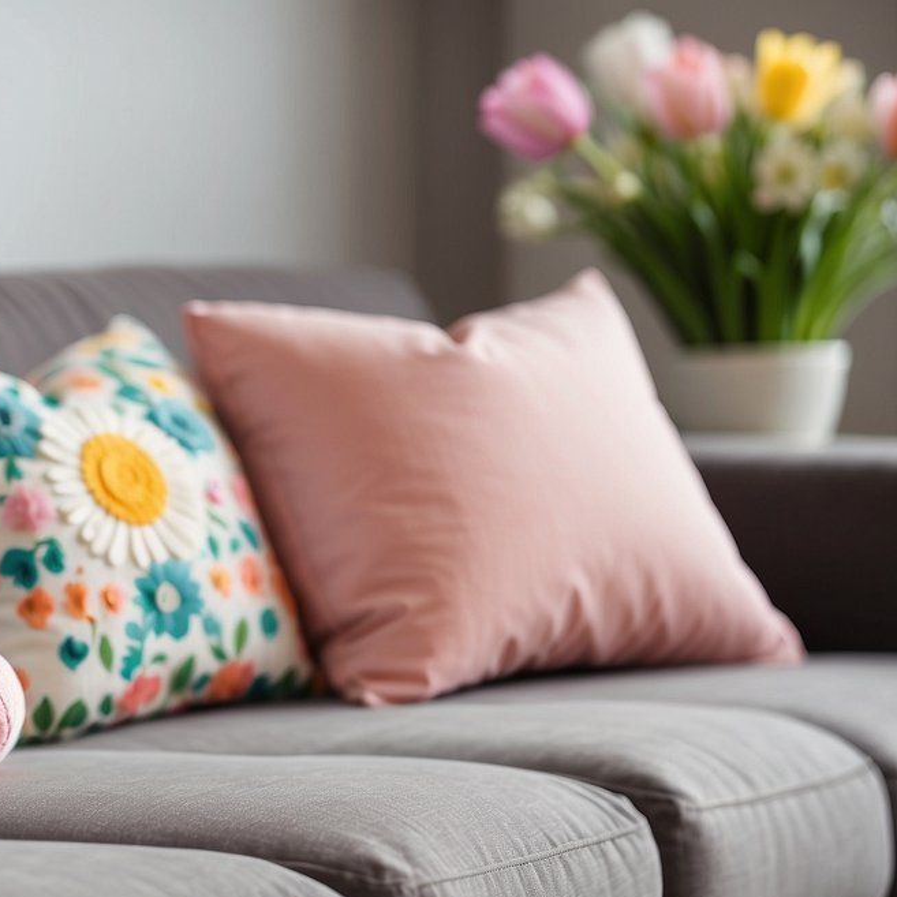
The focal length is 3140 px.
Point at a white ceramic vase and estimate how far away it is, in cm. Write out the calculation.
Location: (759, 389)
Endpoints: (657, 391), (844, 388)
Span in pixels = sqrt((844 - 657)**2 + (391 - 388)**2) = 187 px
True span ~ 20.6 cm
Depth = focal length * true span / span in pixels = 3140 * 20.6 / 187 = 345.9 cm
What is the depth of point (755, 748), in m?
2.42
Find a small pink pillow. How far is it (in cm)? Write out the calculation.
Location: (479, 496)
Endpoints: (197, 366), (798, 639)
Span in pixels = sqrt((798 - 197)**2 + (639 - 366)**2) = 660 px
True span ~ 57.5 cm
Depth = focal length * true span / span in pixels = 3140 * 57.5 / 660 = 273.6 cm
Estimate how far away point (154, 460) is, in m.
2.61
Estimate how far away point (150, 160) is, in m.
3.51
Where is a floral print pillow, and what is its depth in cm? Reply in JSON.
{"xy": [77, 515], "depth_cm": 251.7}
